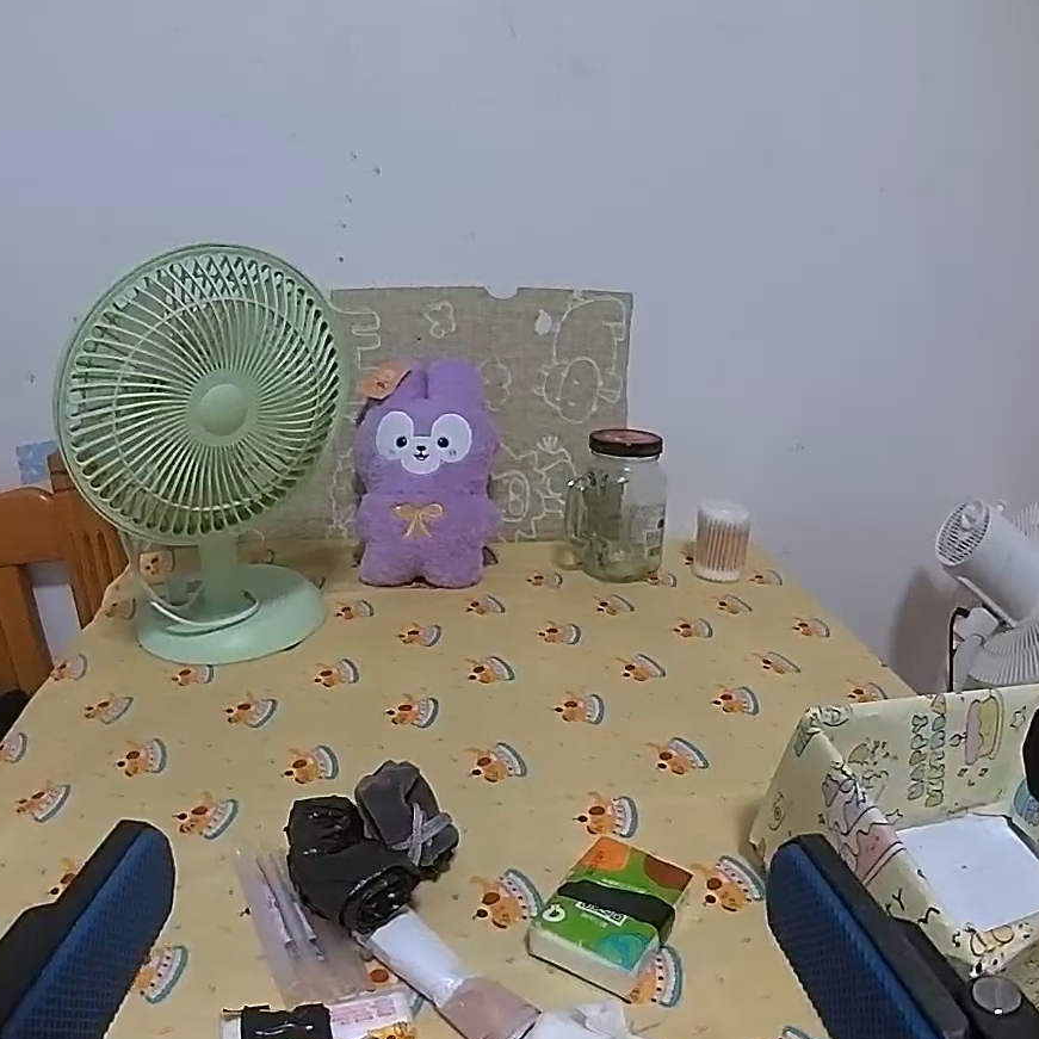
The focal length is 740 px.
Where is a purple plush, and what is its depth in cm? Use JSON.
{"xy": [428, 440], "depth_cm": 68.4}
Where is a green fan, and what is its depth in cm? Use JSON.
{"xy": [196, 387], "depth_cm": 44.2}
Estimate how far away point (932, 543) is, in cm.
87.5
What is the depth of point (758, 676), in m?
0.552
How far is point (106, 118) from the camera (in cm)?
56.6
